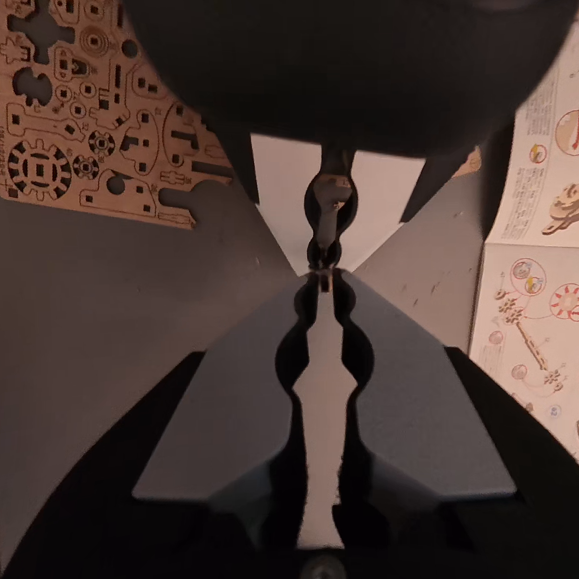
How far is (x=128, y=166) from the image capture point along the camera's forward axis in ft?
0.714

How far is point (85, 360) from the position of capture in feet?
0.794

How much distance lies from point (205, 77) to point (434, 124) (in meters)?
0.027

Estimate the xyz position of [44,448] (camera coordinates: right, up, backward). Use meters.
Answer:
(-0.148, -0.099, -0.255)

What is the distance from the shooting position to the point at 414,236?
0.713ft

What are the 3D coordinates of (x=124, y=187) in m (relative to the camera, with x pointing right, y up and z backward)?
(-0.085, 0.053, -0.222)

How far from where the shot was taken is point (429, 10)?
0.039 meters

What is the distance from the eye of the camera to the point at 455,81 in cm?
4.2

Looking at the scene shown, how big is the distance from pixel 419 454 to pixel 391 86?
0.192 ft

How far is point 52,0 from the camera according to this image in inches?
8.10

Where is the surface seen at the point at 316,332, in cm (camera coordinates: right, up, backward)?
(1.9, -2.7, -23.1)

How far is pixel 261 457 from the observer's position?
6.9 centimetres

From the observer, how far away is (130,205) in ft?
0.727

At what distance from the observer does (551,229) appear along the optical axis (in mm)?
204
